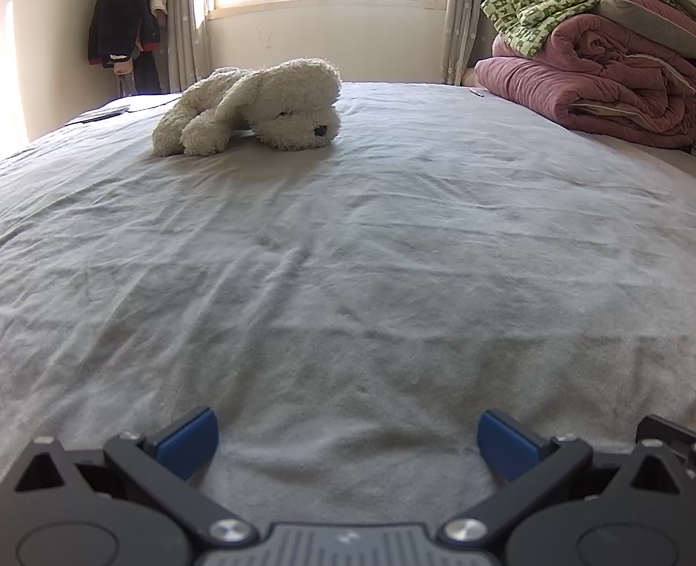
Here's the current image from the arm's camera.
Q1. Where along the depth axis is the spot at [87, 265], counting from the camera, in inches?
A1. The camera is 9.5 inches from the spot at [87, 265].

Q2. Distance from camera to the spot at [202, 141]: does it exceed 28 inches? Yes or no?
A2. no

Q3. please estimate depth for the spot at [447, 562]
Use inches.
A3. Around 1.9 inches.

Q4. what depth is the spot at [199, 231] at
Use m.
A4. It's 0.278 meters away.

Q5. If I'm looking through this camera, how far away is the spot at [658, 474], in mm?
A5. 62 millimeters, roughly.

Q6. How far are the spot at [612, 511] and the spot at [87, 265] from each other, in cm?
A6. Just about 30.3 centimeters.

